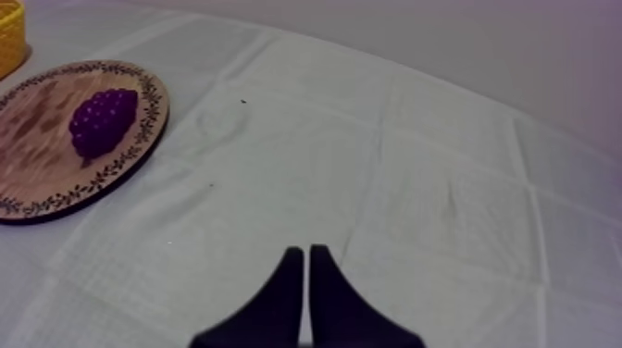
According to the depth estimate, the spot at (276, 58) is 20.1 inches from the camera.
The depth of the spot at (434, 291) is 11.9 inches.
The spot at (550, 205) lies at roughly 16.6 inches from the camera.
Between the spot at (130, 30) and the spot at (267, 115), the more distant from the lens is the spot at (130, 30).
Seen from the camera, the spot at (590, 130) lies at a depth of 22.1 inches.
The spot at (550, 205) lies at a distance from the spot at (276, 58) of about 17.5 inches.
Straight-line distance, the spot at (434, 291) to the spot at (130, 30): 23.0 inches.
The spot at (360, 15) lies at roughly 21.4 inches from the camera.
